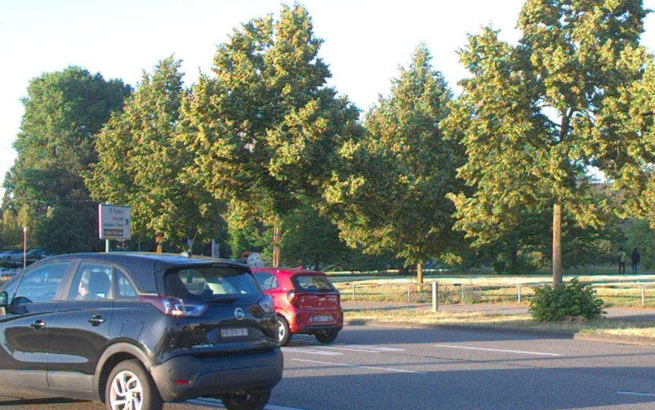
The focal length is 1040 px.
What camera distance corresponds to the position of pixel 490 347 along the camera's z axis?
66.4ft

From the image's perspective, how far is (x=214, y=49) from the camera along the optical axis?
3407 centimetres

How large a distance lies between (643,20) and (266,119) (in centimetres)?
1193

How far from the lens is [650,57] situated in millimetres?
25156

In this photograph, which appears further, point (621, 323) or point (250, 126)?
point (250, 126)

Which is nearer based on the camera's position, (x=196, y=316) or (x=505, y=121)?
(x=196, y=316)

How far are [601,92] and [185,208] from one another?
23542mm

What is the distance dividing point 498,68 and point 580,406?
552 inches

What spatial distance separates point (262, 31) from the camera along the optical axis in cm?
3455

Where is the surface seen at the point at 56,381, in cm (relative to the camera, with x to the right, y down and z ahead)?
(-261, 163, 1005)

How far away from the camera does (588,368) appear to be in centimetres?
1606

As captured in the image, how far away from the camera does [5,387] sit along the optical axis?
422 inches

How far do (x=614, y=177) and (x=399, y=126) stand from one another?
12.9m

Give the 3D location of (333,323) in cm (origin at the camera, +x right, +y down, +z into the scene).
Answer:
(12, 219, 2020)

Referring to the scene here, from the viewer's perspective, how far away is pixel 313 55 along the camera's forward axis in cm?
3365

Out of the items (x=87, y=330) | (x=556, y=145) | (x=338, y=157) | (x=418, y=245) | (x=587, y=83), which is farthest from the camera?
(x=418, y=245)

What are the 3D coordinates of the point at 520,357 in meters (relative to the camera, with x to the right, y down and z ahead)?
(3.37, 2.52, 17.98)

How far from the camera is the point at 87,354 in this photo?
991cm

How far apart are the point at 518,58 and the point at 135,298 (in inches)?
642

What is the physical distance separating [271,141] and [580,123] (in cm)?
1018

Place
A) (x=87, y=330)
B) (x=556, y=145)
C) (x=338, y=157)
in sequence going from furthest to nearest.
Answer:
(x=338, y=157), (x=556, y=145), (x=87, y=330)

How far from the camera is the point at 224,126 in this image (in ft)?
104

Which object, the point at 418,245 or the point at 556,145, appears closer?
the point at 556,145
